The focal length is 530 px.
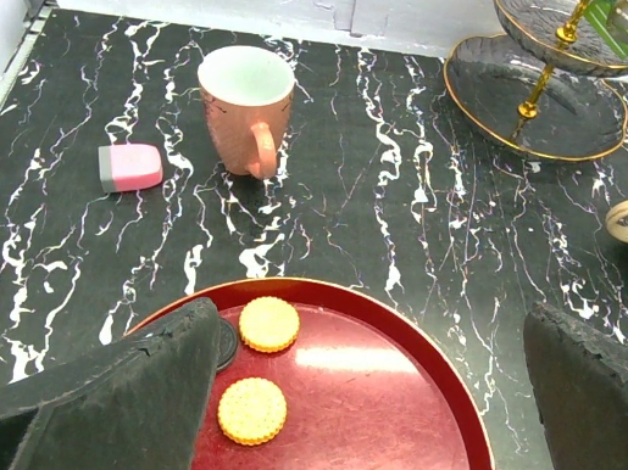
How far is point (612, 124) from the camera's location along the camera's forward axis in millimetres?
636

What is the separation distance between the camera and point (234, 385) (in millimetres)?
394

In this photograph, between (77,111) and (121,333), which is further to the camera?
(77,111)

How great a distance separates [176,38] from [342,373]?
0.461 m

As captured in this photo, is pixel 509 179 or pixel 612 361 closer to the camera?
pixel 612 361

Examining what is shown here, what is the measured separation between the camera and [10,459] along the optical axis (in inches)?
2.71

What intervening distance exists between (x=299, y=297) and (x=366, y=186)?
0.158 meters

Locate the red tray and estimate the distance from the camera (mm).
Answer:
(383, 438), 390 mm

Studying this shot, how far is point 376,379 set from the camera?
417 millimetres

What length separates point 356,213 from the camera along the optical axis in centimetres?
52.3

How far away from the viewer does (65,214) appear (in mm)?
491

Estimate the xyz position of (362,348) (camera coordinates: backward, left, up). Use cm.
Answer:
(-43.3, -4.1, -9.4)

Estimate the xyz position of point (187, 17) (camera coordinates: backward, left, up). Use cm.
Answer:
(-68.3, 15.5, 27.0)

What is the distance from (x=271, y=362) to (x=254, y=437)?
0.064 metres

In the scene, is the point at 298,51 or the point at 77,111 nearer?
the point at 77,111

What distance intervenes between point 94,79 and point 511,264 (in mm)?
482

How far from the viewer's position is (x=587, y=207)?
1.844 feet

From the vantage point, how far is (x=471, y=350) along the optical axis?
444mm
